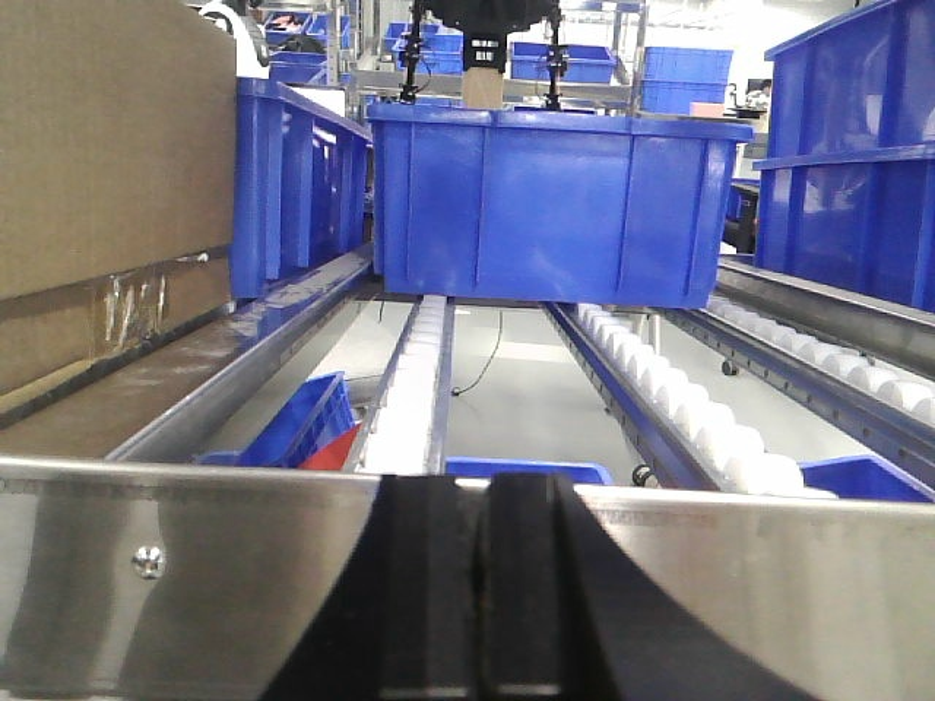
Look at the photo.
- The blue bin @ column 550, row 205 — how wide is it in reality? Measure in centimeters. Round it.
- about 17 cm
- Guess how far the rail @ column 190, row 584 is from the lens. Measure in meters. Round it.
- about 0.21 m
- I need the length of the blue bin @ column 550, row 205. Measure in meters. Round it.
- about 0.33 m
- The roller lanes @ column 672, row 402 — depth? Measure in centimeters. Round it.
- about 40 cm
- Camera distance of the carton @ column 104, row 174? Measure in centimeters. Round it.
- about 34 cm
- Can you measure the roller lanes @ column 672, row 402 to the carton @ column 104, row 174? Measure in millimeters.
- about 305 mm
